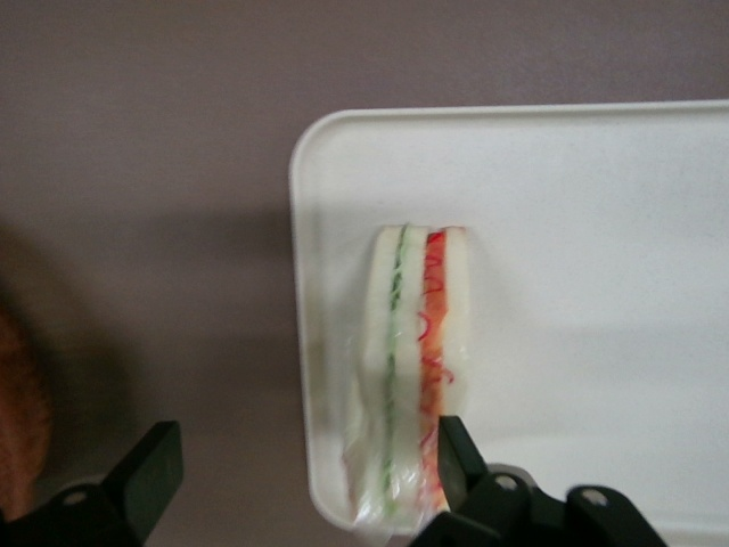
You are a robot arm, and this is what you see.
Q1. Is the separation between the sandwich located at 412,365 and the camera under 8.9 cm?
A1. No

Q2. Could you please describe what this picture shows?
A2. A wrapped sandwich with green and red-orange fillings lies on an off-white tray on a greyish-brown surface, with black gripper jaws at the bottom and part of a brown object at the left edge.

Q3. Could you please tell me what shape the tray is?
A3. Rectangular with rounded corners

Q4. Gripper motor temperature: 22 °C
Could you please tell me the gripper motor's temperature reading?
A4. The gripper motor temperature is 22 °C.

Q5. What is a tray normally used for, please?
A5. Holding or carrying items

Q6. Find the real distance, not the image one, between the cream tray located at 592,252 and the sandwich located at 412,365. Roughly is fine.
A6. It comes to 14 cm.

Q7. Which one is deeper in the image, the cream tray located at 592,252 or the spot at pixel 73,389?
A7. I'd go with the spot at pixel 73,389.

